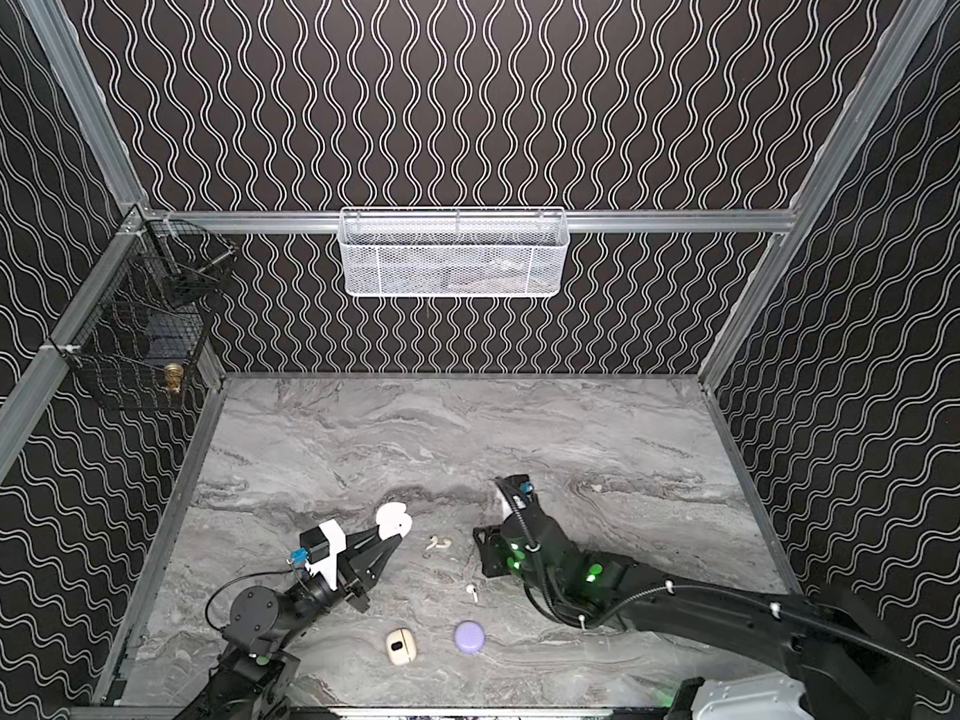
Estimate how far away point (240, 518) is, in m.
0.994
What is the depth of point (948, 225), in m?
0.668
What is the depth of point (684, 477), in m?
1.056
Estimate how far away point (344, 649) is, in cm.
84.7
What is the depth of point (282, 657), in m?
0.637
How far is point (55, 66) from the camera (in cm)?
74.4
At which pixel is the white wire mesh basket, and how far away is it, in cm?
(437, 252), 103.9 cm
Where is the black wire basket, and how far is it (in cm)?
(142, 323), 95.6 cm
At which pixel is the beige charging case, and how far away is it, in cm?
(403, 638), 83.1 cm
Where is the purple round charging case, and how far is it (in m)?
(469, 636), 0.840 m
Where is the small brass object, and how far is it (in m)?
(173, 371), 0.831 m
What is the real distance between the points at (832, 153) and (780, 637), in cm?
82.0
